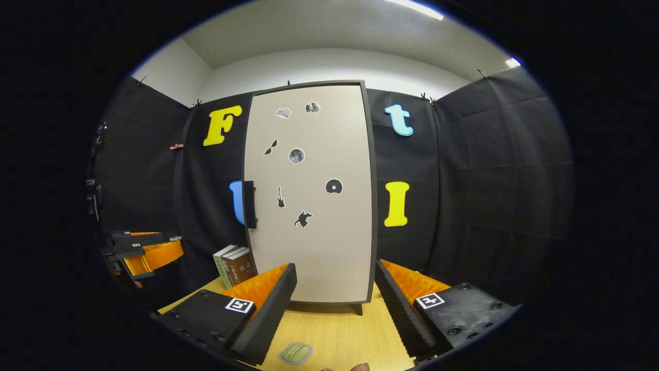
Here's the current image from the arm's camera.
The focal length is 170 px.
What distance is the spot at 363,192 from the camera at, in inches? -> Approx. 13.7in
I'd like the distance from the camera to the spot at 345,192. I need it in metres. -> Approx. 0.350m
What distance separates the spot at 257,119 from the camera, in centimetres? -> Approx. 36.2cm
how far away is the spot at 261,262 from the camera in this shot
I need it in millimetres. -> Approx. 362mm
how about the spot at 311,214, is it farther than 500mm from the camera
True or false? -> False
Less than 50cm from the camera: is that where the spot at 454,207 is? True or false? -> False
